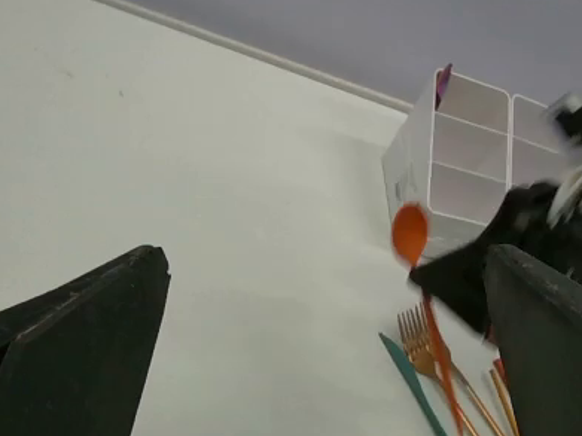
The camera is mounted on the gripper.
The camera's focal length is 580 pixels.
Operator: Could you figure out which of the spot at [524, 325] and the spot at [21, 411] is farther away?
Robot: the spot at [524, 325]
Operator: Depth-wise, how much farther is the spot at [195, 110] than the spot at [20, 210]?
Robot: 141 mm
Operator: Compare the depth of the spot at [551, 212] and the spot at [395, 360]; which is closer to the camera?
Robot: the spot at [551, 212]
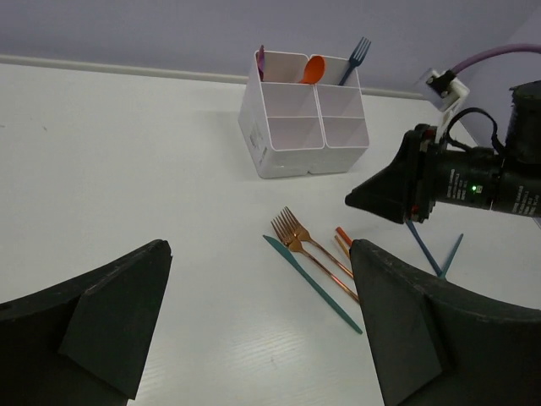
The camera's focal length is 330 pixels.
Operator: Could you figure out which of the spot at [472, 363] and the spot at [186, 267] is farther away?
Robot: the spot at [186, 267]
Operator: Depth-wise, how much farther is the spot at [486, 45] than the spot at [101, 164]?
Robot: 350 mm
Operator: Compare the depth of the spot at [205, 287] and the spot at [458, 201]; which is closer to the camera?
Robot: the spot at [458, 201]
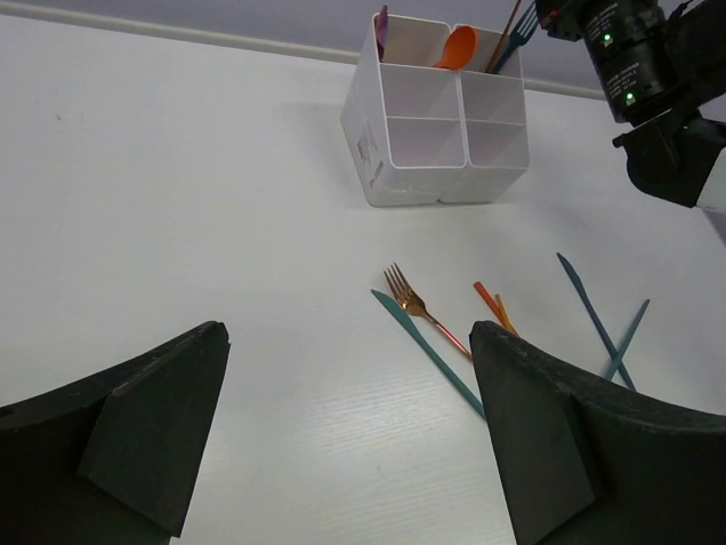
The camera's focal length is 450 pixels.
Operator: Could you figure out which of the spot at [452, 70] and the spot at [360, 41] is farther away?
Robot: the spot at [360, 41]
Operator: Depth-wise, how much farther is the spot at [557, 27] than the spot at [177, 386]?
Robot: 306 mm
Operator: Compare the depth of the spot at [583, 249] and the spot at [420, 155]; which is closer to the camera?
Robot: the spot at [420, 155]
